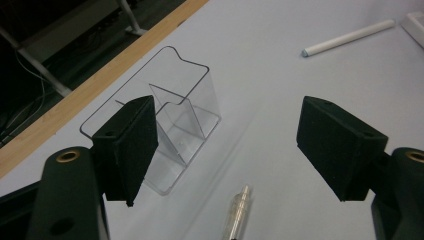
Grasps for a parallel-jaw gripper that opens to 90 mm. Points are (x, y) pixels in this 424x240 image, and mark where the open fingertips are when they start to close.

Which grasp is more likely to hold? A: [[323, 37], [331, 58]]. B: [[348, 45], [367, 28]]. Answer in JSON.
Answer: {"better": "A", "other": "finger_hits_object"}

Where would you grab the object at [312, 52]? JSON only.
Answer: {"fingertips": [[327, 36], [350, 51]]}

